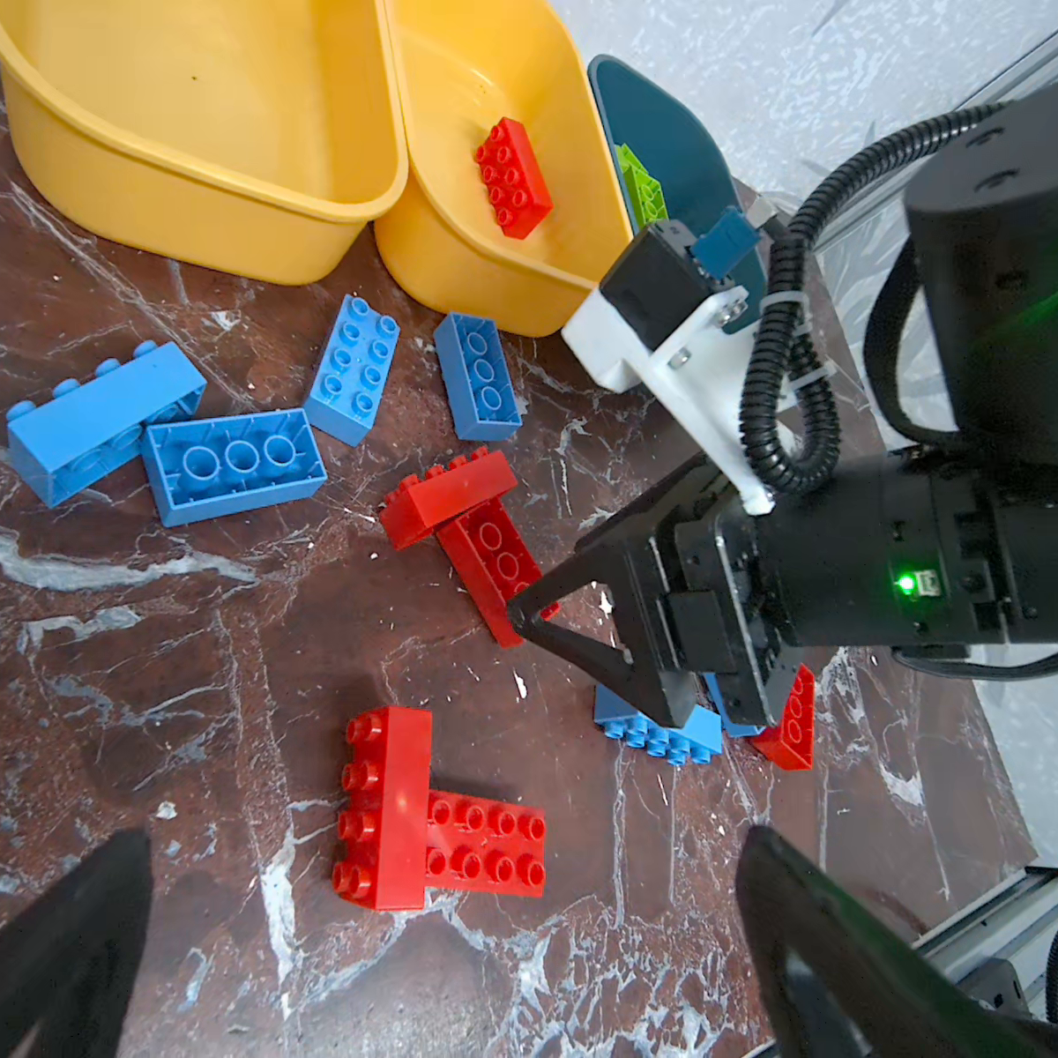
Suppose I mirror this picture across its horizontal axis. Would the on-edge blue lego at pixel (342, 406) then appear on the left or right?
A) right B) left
B) left
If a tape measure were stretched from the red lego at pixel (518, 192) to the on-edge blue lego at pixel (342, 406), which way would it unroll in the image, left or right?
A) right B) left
B) left
